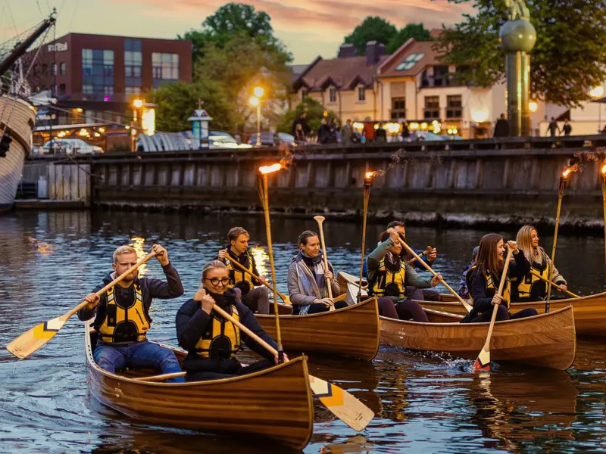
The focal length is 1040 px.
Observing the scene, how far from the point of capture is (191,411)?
10149 millimetres

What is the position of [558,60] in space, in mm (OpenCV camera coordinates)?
(11880, -7763, 48460)

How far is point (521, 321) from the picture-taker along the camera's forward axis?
1331 cm

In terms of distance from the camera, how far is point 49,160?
6045cm

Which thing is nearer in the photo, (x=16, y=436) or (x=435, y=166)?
(x=16, y=436)

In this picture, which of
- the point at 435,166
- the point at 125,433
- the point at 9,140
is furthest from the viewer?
the point at 9,140

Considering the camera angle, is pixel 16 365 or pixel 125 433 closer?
pixel 125 433

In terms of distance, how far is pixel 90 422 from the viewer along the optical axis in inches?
440

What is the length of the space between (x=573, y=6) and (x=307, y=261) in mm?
37403

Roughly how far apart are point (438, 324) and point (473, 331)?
0.56 m

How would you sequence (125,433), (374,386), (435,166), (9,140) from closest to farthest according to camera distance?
(125,433)
(374,386)
(435,166)
(9,140)

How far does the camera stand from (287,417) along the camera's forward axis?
9.64 metres

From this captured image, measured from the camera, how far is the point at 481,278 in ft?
45.3

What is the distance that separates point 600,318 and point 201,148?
3801cm

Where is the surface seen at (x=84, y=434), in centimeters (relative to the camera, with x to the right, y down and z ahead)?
(-226, 215, 1072)

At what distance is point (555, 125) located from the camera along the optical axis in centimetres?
4654

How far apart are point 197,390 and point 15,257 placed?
20.9m

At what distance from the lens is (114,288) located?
11362 millimetres

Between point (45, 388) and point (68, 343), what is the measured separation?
10.2 feet

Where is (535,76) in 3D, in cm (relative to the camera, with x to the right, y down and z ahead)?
(1103, -716, 4939)

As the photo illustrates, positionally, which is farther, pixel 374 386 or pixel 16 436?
pixel 374 386

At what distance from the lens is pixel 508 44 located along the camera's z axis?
3592cm

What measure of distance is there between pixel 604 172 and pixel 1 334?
10.1 meters
